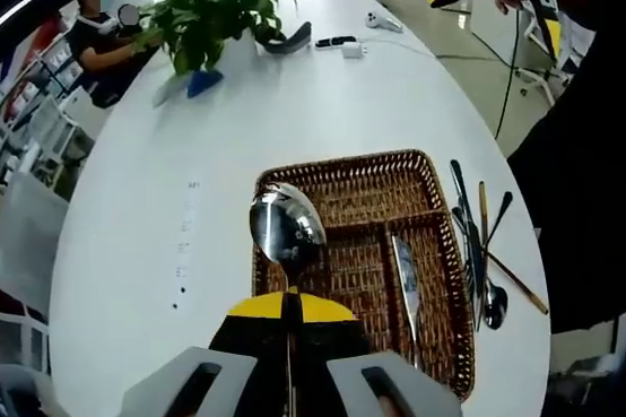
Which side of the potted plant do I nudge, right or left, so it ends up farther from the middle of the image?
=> right
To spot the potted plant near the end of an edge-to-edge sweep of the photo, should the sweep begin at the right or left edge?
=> right
